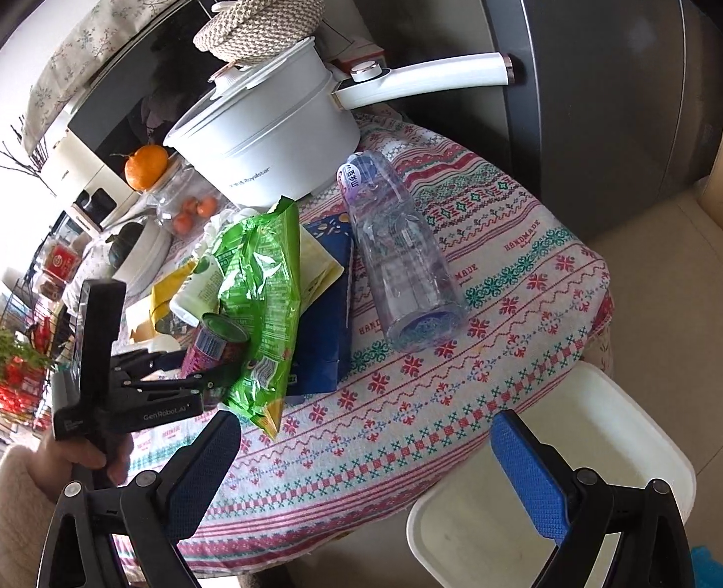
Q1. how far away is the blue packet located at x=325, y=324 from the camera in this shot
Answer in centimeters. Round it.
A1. around 24 centimeters

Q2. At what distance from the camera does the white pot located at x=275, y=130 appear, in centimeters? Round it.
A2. around 29 centimeters

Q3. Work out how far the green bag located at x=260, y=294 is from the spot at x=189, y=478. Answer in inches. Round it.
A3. around 7 inches

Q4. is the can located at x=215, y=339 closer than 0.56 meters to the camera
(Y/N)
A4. Y

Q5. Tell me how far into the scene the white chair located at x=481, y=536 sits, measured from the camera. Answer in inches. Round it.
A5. around 8 inches

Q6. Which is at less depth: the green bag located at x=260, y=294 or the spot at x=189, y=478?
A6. the spot at x=189, y=478

